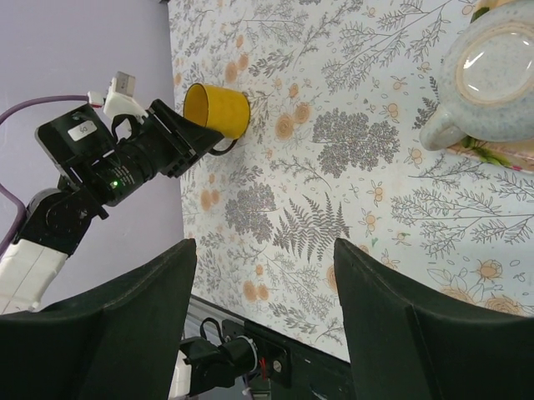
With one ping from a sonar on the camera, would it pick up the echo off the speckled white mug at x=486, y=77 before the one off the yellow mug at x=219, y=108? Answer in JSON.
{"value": "yes"}
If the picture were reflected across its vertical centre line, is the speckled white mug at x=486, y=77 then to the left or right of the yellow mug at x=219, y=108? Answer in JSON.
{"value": "left"}
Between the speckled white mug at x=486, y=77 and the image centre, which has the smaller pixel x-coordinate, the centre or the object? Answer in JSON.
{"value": "the centre"}
